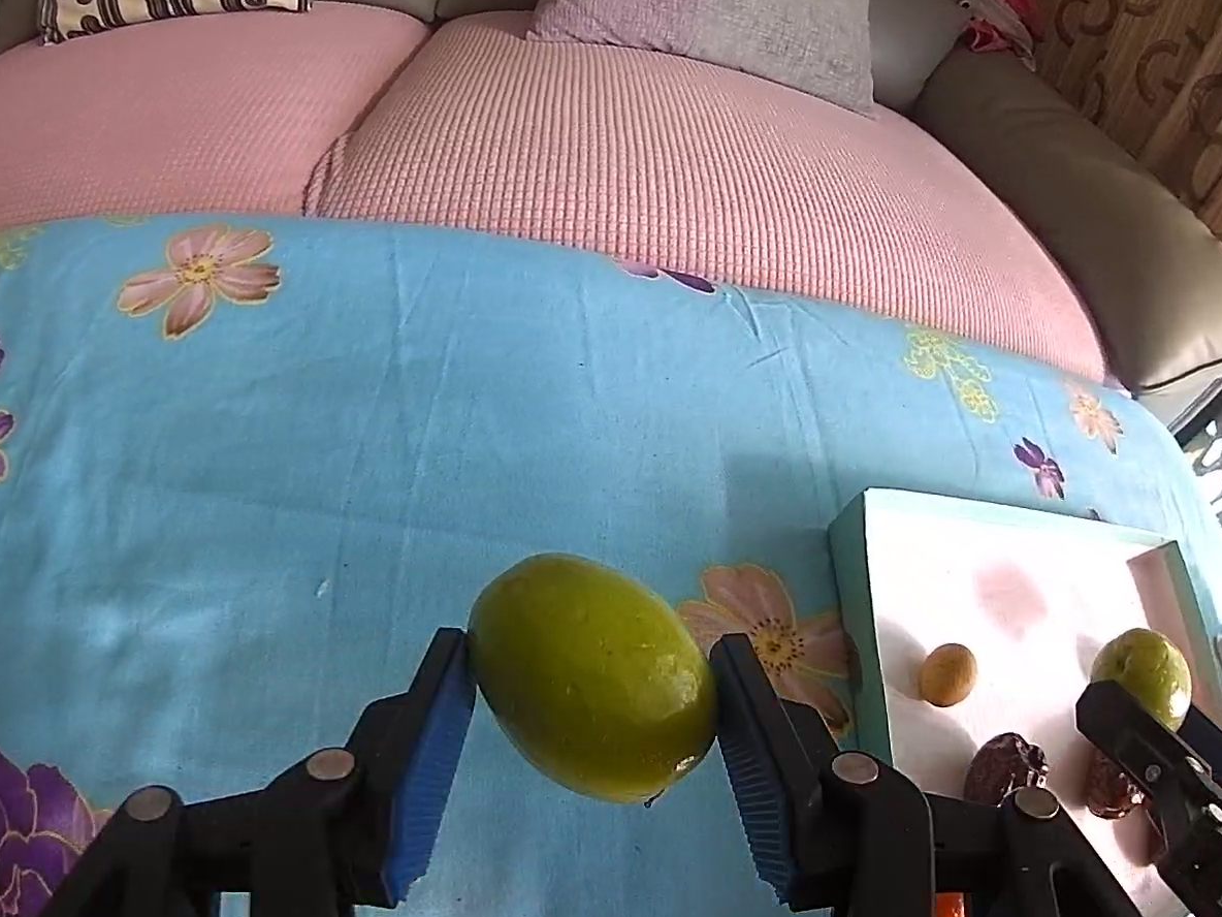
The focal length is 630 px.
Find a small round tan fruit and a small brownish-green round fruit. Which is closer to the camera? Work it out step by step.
Small round tan fruit: pixel (949, 670), depth ≈ 21.1 cm
Small brownish-green round fruit: pixel (587, 670), depth ≈ 9.7 cm
Compare the depths: 9.7 < 21.1
Closer to the camera: small brownish-green round fruit
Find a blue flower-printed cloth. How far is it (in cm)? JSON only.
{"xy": [123, 507], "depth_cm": 19.7}
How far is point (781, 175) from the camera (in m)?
0.445
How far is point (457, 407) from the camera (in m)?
0.256
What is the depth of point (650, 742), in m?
0.094
